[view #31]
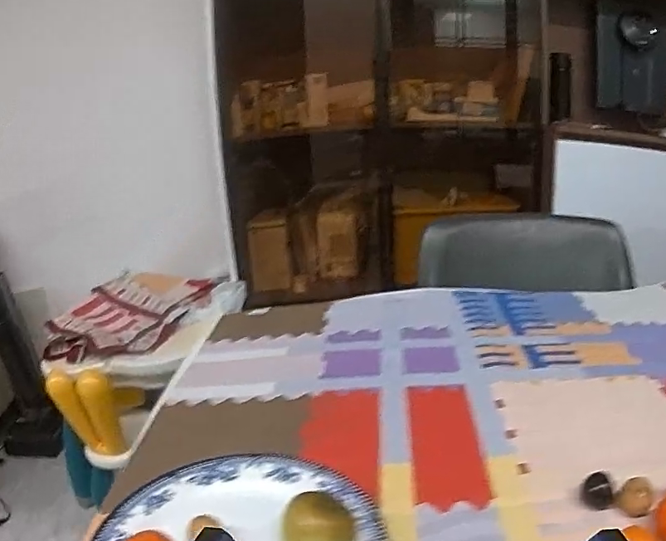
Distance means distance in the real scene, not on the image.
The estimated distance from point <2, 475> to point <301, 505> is 6 feet.
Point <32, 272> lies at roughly 6 feet from the camera.
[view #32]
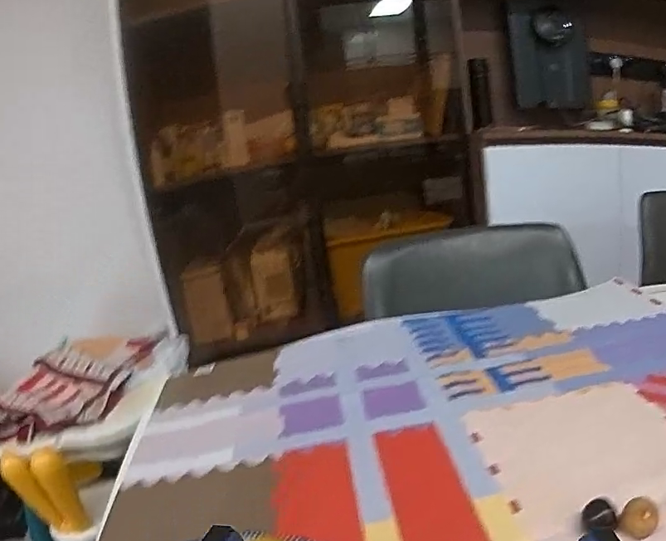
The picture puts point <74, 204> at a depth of 5 feet.
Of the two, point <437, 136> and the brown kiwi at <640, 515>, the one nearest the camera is the brown kiwi at <640, 515>.
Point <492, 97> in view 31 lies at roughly 4 feet from the camera.
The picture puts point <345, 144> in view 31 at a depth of 5 feet.
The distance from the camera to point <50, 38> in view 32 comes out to 5 feet.
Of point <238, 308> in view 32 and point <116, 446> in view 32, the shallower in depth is point <116, 446> in view 32.
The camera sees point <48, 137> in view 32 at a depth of 5 feet.
